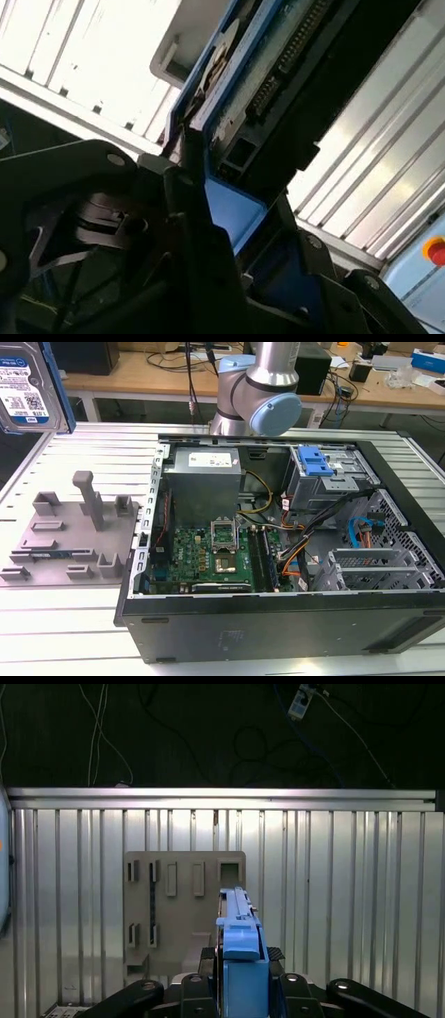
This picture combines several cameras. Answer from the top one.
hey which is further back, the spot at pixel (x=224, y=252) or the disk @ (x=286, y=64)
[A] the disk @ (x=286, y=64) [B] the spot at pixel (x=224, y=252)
A
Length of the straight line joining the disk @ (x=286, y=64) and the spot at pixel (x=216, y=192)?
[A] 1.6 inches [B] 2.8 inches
A
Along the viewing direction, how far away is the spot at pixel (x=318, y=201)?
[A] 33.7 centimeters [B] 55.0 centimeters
B
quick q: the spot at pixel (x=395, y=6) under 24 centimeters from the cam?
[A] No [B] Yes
B
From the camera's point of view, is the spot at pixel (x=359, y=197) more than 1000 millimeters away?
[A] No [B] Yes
A
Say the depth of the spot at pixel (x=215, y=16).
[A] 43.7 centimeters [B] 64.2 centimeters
A
